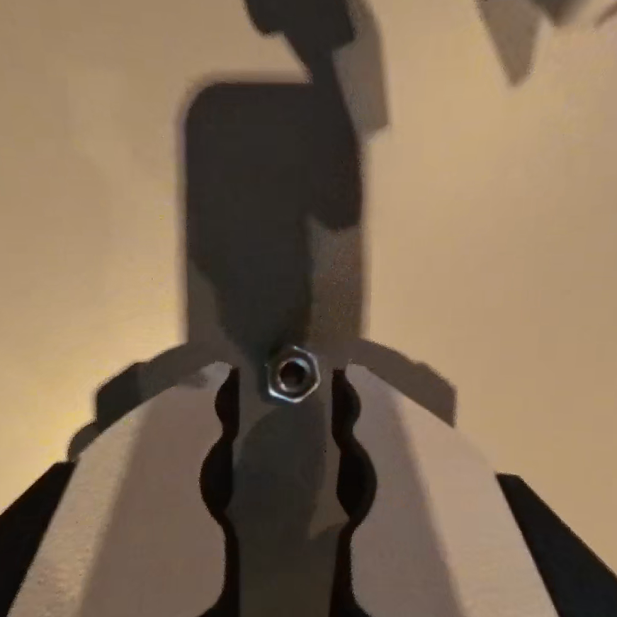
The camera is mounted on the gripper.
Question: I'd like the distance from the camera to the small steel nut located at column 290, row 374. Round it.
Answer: approx. 0.15 m

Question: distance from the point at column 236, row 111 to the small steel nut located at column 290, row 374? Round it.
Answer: approx. 0.07 m

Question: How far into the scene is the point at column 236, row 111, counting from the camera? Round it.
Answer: approx. 0.16 m

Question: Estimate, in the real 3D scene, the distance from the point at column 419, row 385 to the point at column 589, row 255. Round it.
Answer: approx. 0.06 m

